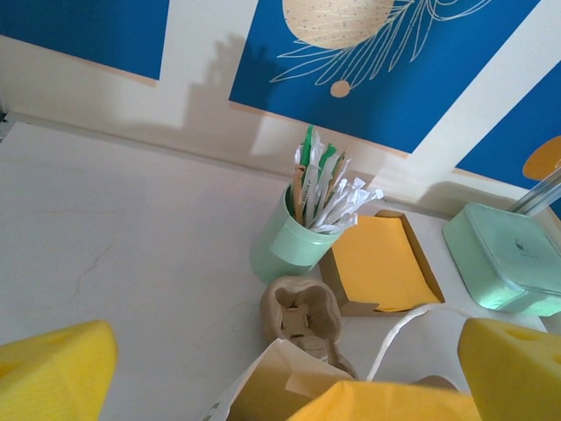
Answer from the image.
Question: Distance from camera: which is greater, the point at column 422, row 359 or the point at column 143, row 399?
A) the point at column 422, row 359
B) the point at column 143, row 399
Answer: A) the point at column 422, row 359

Question: Let me check the distance from the point at column 298, row 276 to the point at column 88, row 67.
A) 492 millimetres
B) 830 millimetres
Answer: A) 492 millimetres

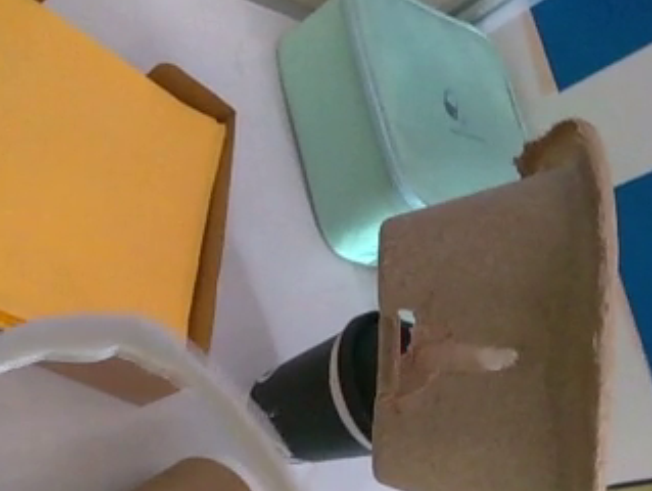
Question: Distance from camera: which is greater, the point at column 95, row 23 or the point at column 511, row 451?
A) the point at column 95, row 23
B) the point at column 511, row 451
Answer: A) the point at column 95, row 23

Question: Let me check the distance from the point at column 487, row 5 to the point at column 511, row 451.
A) 779 millimetres
B) 466 millimetres
Answer: A) 779 millimetres

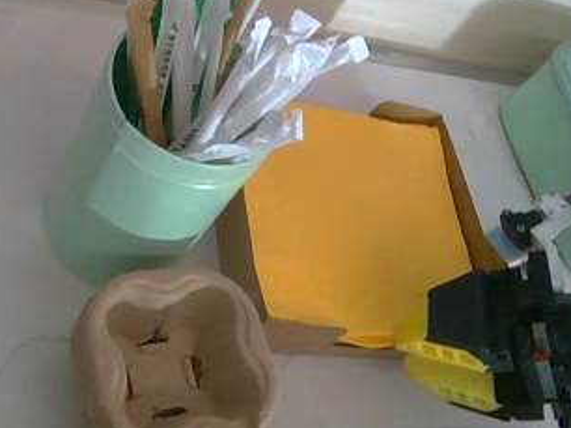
Question: Distance from camera: which is greater, the point at column 23, row 322 or the point at column 491, row 15?
A) the point at column 23, row 322
B) the point at column 491, row 15
Answer: B) the point at column 491, row 15

Question: Let me check the distance from the point at column 523, row 413 to the point at column 165, row 238.
A) 239 millimetres
B) 55 millimetres
C) 115 millimetres
Answer: A) 239 millimetres

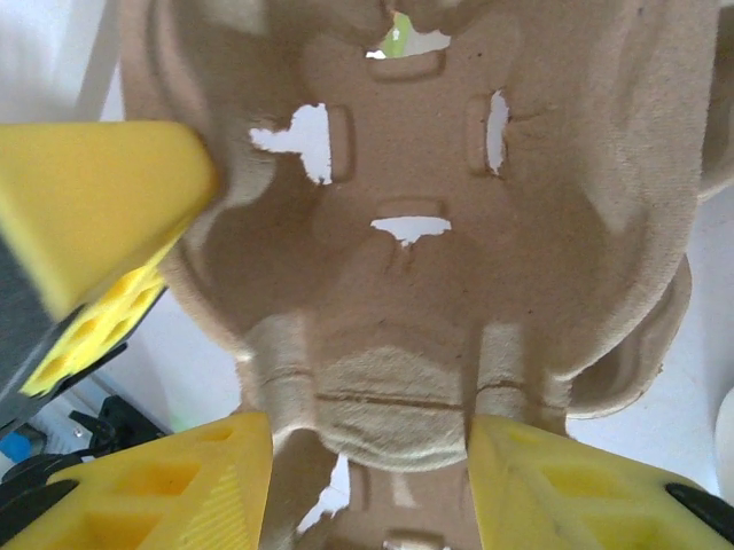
Question: Distance from camera: which is greater, the point at column 51, row 226 or the point at column 345, row 124?
A) the point at column 51, row 226
B) the point at column 345, row 124
Answer: B) the point at column 345, row 124

Question: Let me check the distance from the point at column 607, row 427 to the point at column 345, row 124.
A) 259 millimetres
B) 734 millimetres
C) 436 millimetres
Answer: A) 259 millimetres

